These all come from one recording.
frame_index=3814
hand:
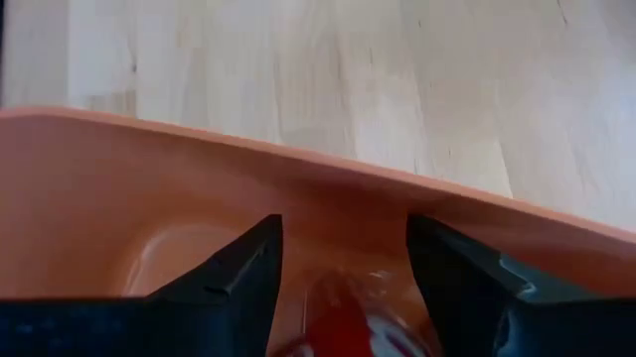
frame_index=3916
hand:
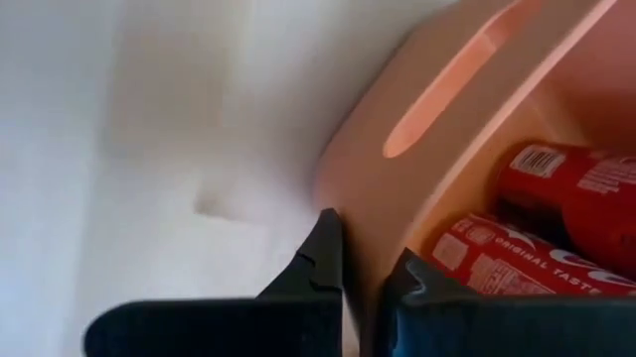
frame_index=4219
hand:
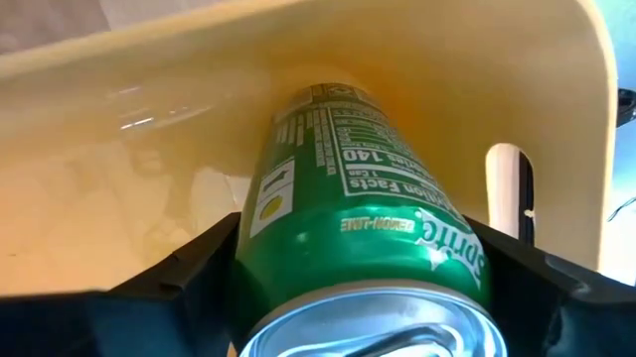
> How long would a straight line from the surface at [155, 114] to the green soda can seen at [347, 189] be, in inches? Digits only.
5.1
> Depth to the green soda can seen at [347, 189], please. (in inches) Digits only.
2.9
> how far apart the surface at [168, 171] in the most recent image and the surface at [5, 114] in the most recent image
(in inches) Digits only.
2.8
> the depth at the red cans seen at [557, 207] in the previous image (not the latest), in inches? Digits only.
6.7
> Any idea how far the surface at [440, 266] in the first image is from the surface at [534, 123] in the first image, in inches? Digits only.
7.0
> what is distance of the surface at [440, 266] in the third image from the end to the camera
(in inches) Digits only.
3.3
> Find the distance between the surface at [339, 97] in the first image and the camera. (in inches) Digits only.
8.3
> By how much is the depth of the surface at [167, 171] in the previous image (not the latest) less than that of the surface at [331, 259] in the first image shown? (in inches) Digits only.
1.1
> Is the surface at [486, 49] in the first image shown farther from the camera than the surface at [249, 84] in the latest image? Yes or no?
yes
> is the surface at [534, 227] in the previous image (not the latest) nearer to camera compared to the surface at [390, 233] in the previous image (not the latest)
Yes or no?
no
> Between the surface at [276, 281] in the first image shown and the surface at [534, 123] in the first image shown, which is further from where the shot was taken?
surface at [534, 123] in the first image shown
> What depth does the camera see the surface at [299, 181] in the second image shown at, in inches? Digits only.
6.6
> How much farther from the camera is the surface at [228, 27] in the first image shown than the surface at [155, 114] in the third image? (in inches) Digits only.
2.3
